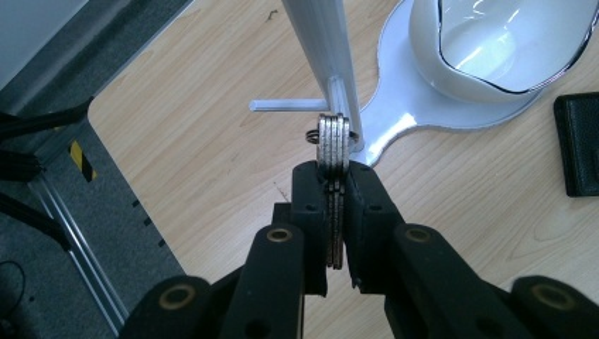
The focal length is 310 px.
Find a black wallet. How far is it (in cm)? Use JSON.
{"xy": [575, 106], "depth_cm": 27.8}
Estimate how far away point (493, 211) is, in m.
0.29
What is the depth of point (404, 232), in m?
0.07
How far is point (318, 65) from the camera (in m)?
0.13
